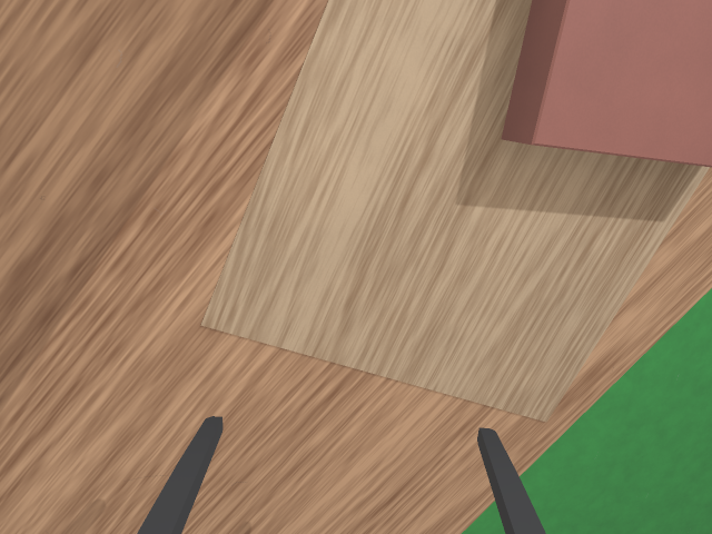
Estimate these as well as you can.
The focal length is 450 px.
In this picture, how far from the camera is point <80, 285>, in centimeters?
18.0 cm
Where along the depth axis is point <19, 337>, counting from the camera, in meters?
0.182 m
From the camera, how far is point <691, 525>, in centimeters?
165.7 cm
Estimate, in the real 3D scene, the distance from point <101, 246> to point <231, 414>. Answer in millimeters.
96 mm
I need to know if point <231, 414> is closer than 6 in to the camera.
nope
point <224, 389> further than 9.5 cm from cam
yep
